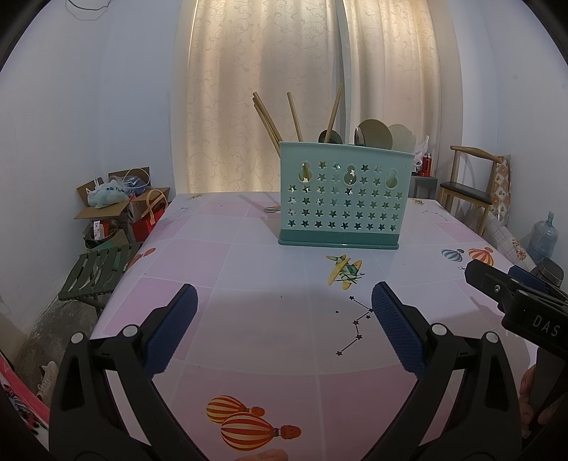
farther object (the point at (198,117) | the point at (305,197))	point at (198,117)
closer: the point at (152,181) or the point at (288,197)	point at (288,197)
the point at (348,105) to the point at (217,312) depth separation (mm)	1114
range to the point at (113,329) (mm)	147
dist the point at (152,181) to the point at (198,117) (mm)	528
